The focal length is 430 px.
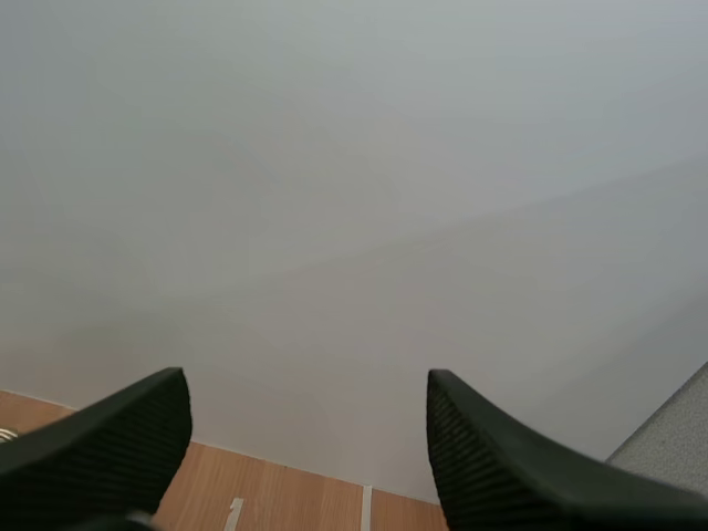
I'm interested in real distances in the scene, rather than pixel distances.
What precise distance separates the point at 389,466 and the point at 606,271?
0.363 meters

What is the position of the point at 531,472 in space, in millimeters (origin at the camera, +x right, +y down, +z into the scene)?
(25, 30, 62)

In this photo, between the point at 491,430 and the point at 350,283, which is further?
the point at 350,283

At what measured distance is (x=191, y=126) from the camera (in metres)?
0.348

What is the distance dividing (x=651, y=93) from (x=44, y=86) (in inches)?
18.41

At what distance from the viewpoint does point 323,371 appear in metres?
0.487

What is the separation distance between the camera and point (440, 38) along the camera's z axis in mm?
306

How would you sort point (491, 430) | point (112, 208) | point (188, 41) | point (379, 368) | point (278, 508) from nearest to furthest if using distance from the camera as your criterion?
point (491, 430), point (188, 41), point (112, 208), point (379, 368), point (278, 508)

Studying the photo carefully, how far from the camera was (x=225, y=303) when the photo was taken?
1.465 ft

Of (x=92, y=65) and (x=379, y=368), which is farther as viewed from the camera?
(x=379, y=368)

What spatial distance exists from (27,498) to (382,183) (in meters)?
0.329

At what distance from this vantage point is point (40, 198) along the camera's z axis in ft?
1.286

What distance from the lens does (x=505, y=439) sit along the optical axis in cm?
7.4

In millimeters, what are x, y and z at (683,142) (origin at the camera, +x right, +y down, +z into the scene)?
(257, -100, 337)

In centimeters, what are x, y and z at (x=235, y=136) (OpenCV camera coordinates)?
(-10.0, -10.8, 35.1)

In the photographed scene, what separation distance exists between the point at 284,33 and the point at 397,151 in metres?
0.120

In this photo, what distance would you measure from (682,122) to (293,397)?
1.511ft

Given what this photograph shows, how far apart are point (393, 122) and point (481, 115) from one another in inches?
2.70

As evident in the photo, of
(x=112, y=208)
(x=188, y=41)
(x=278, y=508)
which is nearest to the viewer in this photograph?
(x=188, y=41)

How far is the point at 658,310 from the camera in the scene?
0.421m

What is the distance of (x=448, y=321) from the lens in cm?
44.0

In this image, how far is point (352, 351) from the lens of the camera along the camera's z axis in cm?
46.8

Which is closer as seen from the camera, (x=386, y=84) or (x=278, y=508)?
(x=386, y=84)
